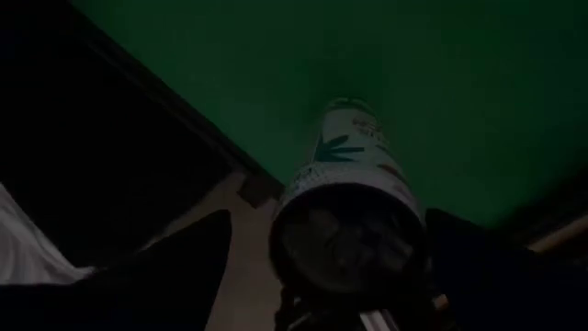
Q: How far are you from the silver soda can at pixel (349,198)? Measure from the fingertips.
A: 0.5 in
